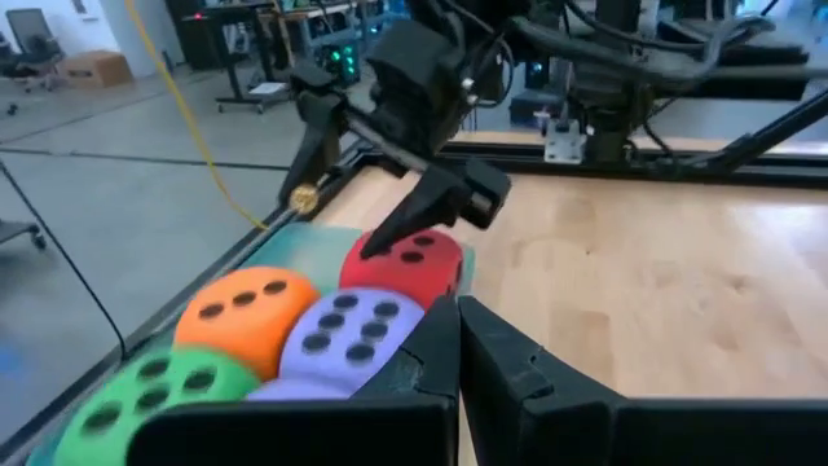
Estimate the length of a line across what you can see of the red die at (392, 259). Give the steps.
Real span ≈ 8.3 cm
Opposite edges: (351, 249), (459, 277)
Apparent span = sqrt((459 - 351)^2 + (277 - 249)^2) = 112 px
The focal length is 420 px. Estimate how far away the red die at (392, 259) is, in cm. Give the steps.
Depth = focal length * real span / apparent span = 420 * 8.3 / 112 = 31.1 cm
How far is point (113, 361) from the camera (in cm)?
146.3
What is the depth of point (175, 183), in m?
2.735
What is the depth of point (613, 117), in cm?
55.7
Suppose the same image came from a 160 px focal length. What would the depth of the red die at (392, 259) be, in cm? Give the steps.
Depth = focal length * real span / apparent span = 160 * 8.3 / 112 = 11.9 cm
